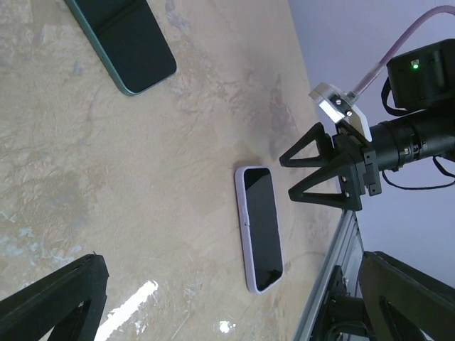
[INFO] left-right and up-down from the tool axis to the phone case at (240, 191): 1.1 cm right, 8.9 cm down
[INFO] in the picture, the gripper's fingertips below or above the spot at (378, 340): above
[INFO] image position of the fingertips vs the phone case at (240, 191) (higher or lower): lower
